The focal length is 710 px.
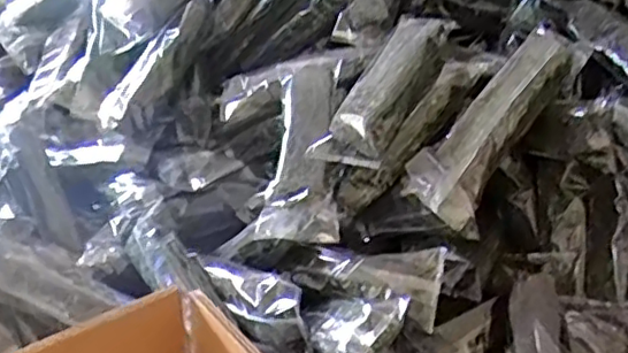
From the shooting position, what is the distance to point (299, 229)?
2.881ft

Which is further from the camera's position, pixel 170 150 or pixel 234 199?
pixel 170 150

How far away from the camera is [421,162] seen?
2.965ft

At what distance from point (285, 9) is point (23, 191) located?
0.526m

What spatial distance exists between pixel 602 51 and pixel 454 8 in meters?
0.299

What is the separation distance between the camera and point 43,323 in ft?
3.047

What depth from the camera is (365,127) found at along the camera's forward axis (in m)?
0.875

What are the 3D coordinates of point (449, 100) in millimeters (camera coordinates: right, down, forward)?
(182, -102, 959)

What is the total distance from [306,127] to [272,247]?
0.169 m

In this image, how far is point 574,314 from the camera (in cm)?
88.3

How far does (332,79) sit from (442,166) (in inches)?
8.91

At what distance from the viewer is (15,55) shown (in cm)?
134.1

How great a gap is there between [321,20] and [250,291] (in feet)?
1.617

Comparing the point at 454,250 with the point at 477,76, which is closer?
the point at 454,250

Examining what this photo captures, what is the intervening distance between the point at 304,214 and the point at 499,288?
0.312 metres

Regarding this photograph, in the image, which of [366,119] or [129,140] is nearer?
[366,119]

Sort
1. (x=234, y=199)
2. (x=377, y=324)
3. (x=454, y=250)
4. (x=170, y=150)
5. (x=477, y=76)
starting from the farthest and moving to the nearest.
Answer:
(x=170, y=150) → (x=234, y=199) → (x=477, y=76) → (x=454, y=250) → (x=377, y=324)

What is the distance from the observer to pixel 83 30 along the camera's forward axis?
1.304 m

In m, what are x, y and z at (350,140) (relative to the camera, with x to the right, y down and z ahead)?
(0.045, -0.044, 0.887)

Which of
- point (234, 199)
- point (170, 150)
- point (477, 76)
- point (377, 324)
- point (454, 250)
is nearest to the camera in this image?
point (377, 324)

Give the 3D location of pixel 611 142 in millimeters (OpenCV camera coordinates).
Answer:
(377, -44, 893)

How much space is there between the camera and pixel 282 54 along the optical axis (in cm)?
126.4

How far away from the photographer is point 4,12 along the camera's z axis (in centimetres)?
139.4
